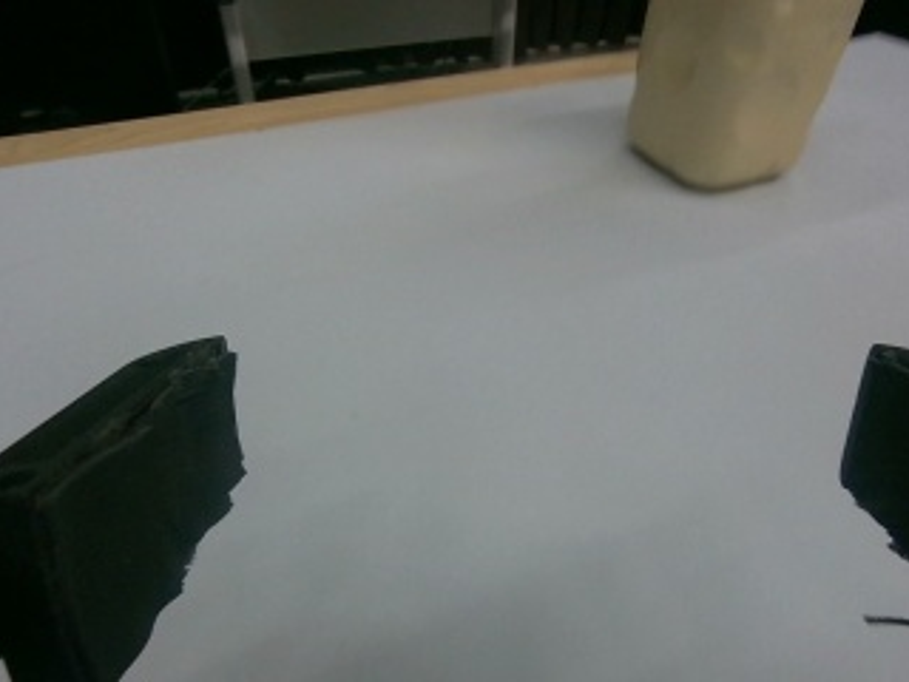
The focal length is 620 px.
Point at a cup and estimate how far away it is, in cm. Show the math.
Location: (737, 89)
Edges: (634, 95), (825, 95)
Span in the image = 825 - 634 = 191 px
Actual span ≈ 9.9 cm
Depth = focal length × actual span / span in the image = 620 × 9.9 / 191 = 32.1 cm
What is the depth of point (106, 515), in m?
0.061
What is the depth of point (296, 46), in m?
1.594
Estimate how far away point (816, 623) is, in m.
0.166
